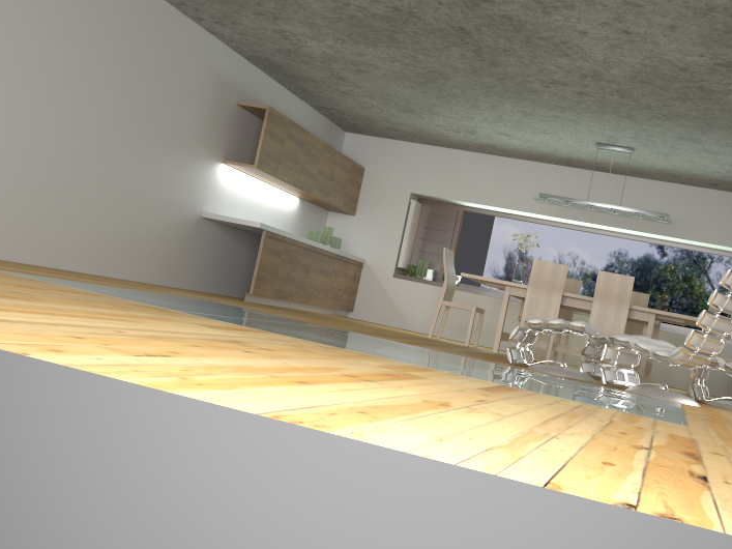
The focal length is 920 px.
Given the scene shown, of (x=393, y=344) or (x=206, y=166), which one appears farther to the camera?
(x=206, y=166)

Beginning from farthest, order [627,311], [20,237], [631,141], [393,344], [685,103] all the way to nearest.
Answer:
1. [631,141]
2. [627,311]
3. [685,103]
4. [20,237]
5. [393,344]

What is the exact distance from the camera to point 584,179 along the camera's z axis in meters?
11.4

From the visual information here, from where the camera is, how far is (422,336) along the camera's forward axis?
10.4 metres

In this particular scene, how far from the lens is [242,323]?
4.81m

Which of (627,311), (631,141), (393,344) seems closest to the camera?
(393,344)

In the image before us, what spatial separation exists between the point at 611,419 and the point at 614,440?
86 centimetres

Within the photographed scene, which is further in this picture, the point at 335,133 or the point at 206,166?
the point at 335,133

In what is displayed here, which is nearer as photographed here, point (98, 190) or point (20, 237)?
point (20, 237)

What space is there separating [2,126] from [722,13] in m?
4.89

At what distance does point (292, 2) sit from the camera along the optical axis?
733cm

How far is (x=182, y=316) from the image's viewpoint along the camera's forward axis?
4343 millimetres

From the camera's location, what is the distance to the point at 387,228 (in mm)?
12184

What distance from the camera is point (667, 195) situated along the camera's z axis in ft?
36.4

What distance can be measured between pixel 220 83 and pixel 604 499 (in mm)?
8237

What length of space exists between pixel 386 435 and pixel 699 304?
1037 cm

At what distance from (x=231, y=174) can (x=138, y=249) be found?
170cm

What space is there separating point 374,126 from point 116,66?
15.1 feet

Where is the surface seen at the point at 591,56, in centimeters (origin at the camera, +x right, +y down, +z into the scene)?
(174, -168, 698)

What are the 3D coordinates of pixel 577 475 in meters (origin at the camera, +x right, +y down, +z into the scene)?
(0.40, 0.38, 1.71)

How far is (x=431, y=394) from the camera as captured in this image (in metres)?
2.86

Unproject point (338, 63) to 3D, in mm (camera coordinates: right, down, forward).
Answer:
(-269, -2044, 8921)

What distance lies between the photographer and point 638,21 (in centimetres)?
603
